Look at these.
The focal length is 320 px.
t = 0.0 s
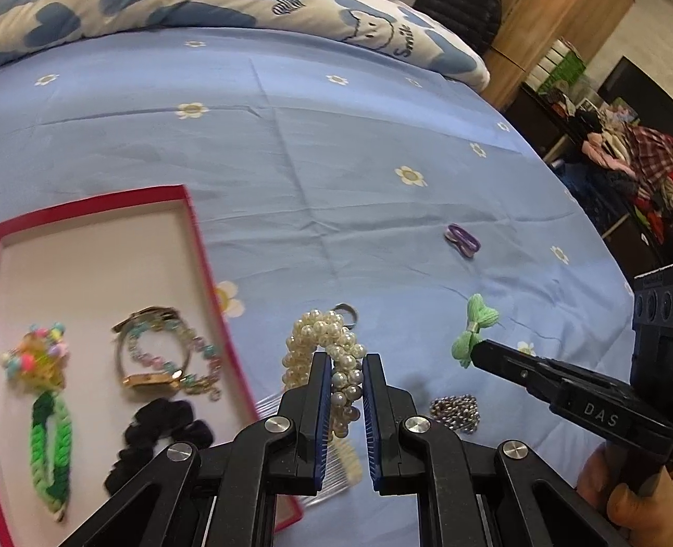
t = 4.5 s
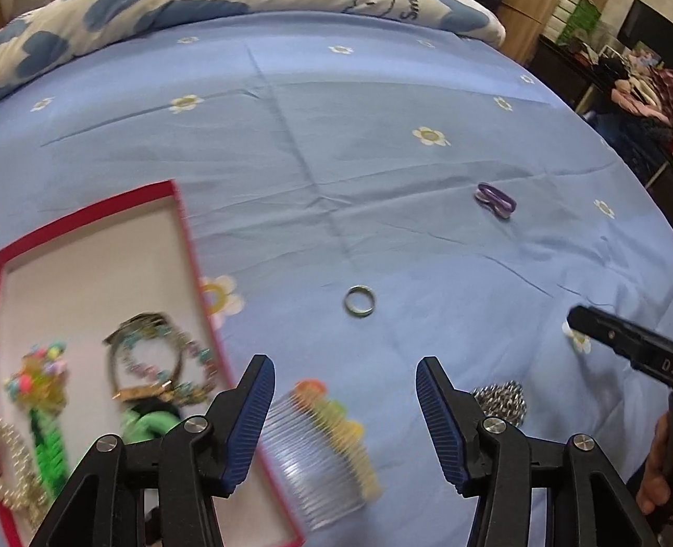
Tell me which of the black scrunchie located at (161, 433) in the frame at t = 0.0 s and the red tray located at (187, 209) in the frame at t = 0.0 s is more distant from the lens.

The red tray.

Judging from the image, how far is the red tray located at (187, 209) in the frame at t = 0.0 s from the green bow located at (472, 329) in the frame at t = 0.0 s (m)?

0.256 m.

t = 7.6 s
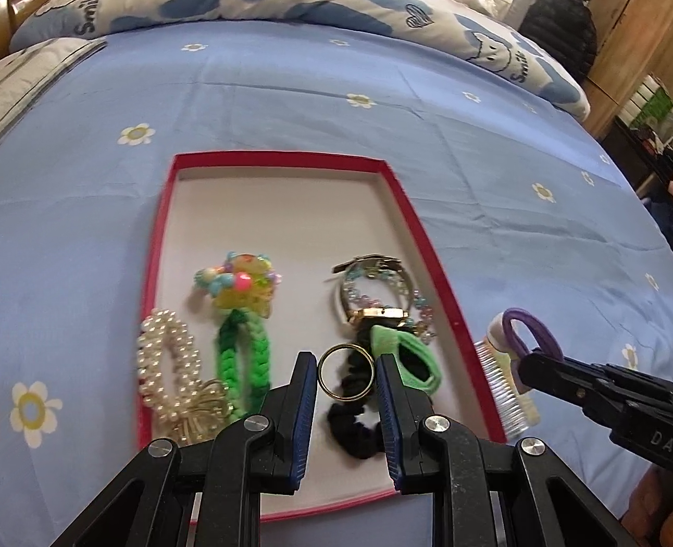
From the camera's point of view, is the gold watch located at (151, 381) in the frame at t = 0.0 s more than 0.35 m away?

No.

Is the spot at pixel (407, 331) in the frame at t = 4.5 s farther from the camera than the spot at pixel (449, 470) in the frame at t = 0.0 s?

Yes.

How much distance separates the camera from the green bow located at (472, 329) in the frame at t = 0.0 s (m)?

0.204 m.

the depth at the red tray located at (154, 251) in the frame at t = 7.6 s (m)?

0.201 m.

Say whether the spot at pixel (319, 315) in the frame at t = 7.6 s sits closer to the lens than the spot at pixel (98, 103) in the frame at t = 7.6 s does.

Yes.

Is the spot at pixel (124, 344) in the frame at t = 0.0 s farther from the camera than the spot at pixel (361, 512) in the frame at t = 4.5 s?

Yes.

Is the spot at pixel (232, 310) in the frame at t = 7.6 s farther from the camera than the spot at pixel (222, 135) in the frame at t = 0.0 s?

No.

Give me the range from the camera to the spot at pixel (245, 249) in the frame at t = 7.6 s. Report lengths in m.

0.248 m.

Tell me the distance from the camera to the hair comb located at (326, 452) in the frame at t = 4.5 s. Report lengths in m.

0.175 m.

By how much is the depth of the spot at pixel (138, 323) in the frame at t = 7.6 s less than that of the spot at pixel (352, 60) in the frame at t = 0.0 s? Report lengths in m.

0.525 m.

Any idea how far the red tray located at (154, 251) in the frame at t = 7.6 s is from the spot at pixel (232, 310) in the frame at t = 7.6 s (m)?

0.071 m.

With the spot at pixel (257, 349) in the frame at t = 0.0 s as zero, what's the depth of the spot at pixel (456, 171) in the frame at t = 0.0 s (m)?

0.299 m.

